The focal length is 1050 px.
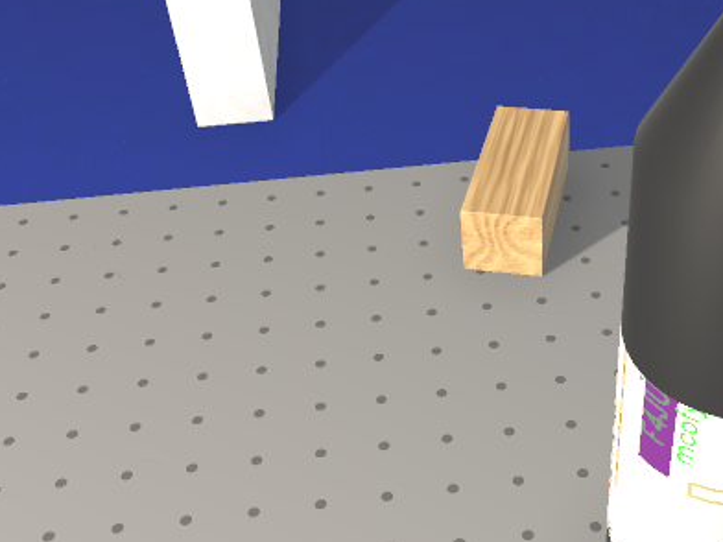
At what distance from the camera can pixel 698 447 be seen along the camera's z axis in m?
0.346

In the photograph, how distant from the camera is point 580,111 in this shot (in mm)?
1920

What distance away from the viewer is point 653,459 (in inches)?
14.46

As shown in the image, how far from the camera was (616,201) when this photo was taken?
67.9cm

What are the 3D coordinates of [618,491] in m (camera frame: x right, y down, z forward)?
(0.102, 0.088, 0.407)

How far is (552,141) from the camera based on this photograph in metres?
0.661

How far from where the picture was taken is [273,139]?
1.950 metres

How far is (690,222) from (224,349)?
367mm

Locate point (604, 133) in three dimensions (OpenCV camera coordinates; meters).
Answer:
(0.436, -0.248, 1.856)

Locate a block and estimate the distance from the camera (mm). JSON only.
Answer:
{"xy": [515, 192], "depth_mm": 624}

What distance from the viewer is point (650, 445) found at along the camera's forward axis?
365 millimetres

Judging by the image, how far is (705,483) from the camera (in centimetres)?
35.5
